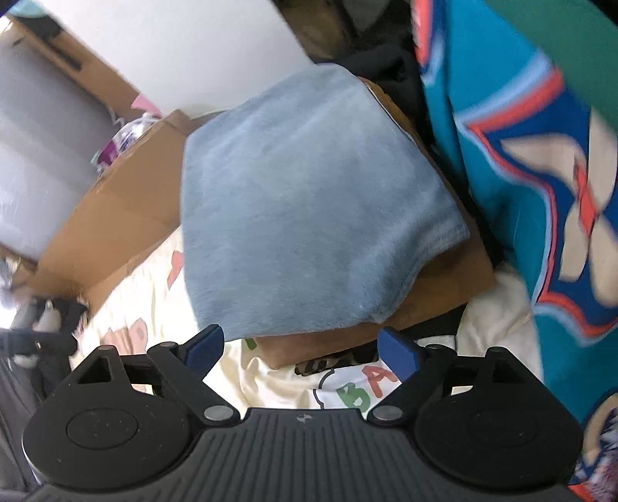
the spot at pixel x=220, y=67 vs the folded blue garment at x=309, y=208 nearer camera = folded blue garment at x=309, y=208
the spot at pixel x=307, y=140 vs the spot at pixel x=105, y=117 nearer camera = spot at pixel x=307, y=140
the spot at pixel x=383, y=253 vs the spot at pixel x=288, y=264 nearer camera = spot at pixel x=383, y=253
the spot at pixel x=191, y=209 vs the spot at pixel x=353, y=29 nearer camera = spot at pixel x=191, y=209
